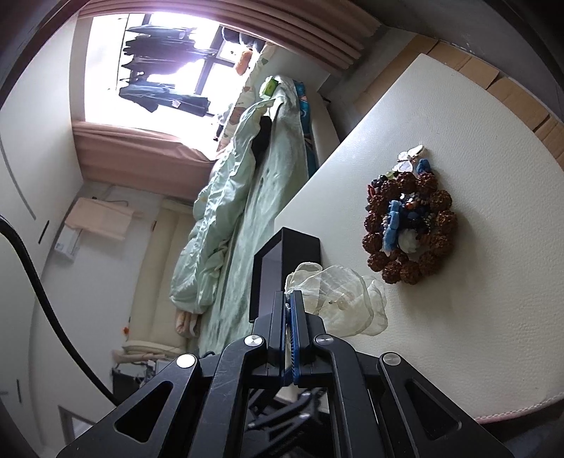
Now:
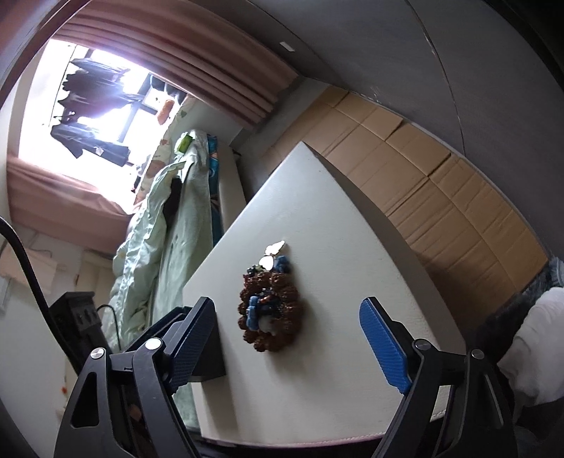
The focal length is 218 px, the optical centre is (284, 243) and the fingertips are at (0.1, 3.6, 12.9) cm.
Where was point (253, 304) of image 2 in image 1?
[396, 210]
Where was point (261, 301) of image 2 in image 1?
[407, 206]
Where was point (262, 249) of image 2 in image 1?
[391, 157]
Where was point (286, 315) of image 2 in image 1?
[440, 228]
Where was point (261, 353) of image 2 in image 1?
[390, 287]
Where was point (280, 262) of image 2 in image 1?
[421, 166]
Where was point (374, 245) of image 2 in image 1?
[539, 146]
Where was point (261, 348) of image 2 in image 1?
[394, 277]
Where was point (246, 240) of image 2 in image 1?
[364, 154]
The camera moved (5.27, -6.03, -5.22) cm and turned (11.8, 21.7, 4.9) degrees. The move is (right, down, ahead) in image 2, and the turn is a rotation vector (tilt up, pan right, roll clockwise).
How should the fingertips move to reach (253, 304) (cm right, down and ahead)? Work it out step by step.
Same point in image 1: (396, 210)
Lens distortion: too large to triangulate
Depth by eye ~ 22.3 cm
Right of the camera ~ -3.2 cm
Down from the camera ~ 6.6 cm
From the fingertips = (right, down, depth) - fingertips = (-3.2, 6.6, 22.3) - (0.1, 3.6, 12.9) = (-3.3, 3.0, 9.4) cm
Between the fingers? no
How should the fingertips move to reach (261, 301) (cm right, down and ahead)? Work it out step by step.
Same point in image 1: (407, 206)
Lens distortion: too large to triangulate
Depth by eye ~ 22.1 cm
Right of the camera ~ -2.4 cm
Down from the camera ~ 6.1 cm
From the fingertips = (right, down, depth) - fingertips = (-2.4, 6.1, 22.1) - (0.1, 3.6, 12.9) = (-2.5, 2.5, 9.2) cm
Between the fingers? no
